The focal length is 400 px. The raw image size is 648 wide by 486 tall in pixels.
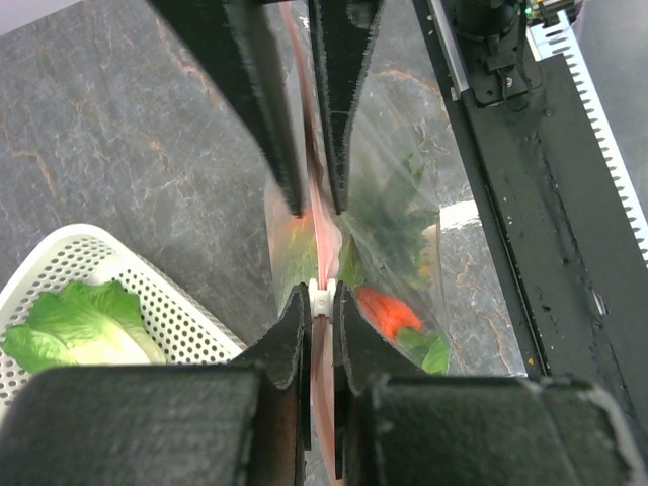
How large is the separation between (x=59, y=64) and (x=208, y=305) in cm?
44.1

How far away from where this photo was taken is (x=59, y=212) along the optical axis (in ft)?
1.802

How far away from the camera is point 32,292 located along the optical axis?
46.2 centimetres

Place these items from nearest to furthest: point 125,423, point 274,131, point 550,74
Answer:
point 125,423 < point 274,131 < point 550,74

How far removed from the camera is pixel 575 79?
0.418 meters

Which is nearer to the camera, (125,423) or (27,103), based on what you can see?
(125,423)

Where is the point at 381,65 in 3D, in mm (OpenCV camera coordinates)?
(61, -214, 472)

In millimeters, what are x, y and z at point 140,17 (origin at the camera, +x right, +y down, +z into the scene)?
(-272, -326, 564)

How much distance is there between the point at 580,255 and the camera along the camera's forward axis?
394mm

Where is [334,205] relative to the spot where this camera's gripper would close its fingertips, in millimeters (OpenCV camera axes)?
(4, -34, 3)

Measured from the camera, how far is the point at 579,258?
394 millimetres

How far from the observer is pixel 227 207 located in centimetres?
49.2

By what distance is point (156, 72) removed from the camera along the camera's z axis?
54.4 cm

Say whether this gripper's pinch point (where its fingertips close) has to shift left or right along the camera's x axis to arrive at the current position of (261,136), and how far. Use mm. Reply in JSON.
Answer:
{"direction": "left", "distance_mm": 20}

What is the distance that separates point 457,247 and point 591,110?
20.0 cm

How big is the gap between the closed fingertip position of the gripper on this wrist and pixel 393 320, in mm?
139

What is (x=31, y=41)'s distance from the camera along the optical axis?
60.4cm

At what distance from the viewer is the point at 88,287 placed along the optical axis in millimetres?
478

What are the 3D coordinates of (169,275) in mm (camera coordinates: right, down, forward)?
(-201, 40, 497)

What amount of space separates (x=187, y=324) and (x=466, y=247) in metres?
0.334

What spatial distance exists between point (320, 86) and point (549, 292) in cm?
37.5

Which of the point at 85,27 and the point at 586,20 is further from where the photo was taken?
the point at 85,27

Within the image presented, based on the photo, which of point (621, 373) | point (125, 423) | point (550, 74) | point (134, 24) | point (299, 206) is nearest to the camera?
point (125, 423)

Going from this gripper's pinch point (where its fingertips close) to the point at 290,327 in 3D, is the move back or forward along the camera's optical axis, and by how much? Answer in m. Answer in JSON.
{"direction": "back", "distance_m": 0.048}

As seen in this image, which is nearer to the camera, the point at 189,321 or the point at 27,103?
the point at 189,321

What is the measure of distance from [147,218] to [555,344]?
0.497 meters

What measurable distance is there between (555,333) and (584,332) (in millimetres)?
26
